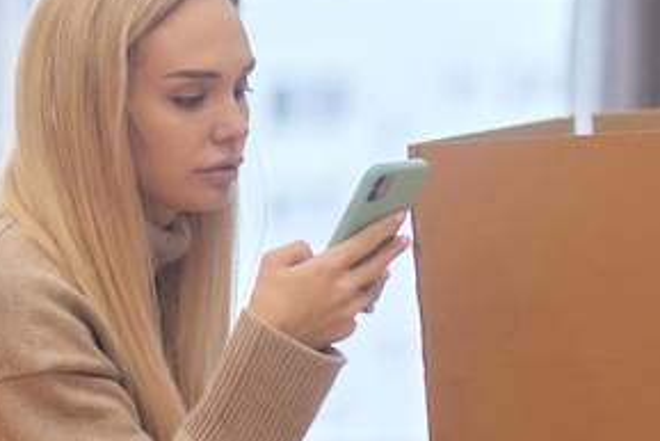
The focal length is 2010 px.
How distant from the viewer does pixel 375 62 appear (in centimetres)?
334

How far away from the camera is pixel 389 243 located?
160 centimetres

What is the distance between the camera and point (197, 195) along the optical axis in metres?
1.71

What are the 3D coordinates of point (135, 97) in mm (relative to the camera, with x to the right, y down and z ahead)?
(-162, -103, 1684)

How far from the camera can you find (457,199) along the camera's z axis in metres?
1.59

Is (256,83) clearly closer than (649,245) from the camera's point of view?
No

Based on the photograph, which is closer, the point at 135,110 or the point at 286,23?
the point at 135,110

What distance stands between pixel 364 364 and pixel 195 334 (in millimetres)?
1587

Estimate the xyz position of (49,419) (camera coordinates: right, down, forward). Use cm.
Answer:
(-22, 15, 155)

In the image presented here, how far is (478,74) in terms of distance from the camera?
3.32 meters

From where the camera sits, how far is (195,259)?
5.98 feet

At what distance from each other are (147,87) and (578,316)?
1.34ft

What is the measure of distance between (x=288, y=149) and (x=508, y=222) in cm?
179

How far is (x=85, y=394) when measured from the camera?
1.55m

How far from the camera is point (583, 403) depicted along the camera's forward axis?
1.58 meters

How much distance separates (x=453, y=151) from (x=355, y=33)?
1.78m

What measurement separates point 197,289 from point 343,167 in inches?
61.0

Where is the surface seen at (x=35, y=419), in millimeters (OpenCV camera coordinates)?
(-226, 153, 1543)

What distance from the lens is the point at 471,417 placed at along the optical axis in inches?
62.9

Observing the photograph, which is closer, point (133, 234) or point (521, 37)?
point (133, 234)

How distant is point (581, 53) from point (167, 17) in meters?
1.55
